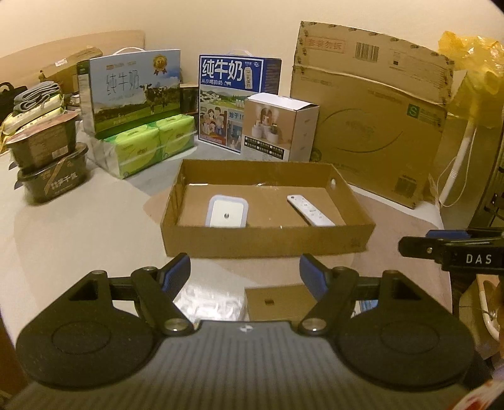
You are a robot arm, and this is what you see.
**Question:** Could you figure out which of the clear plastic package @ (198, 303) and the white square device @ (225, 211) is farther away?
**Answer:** the white square device

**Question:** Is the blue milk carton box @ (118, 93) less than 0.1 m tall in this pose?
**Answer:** no

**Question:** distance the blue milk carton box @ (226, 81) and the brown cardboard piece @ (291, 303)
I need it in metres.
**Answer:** 0.550 m

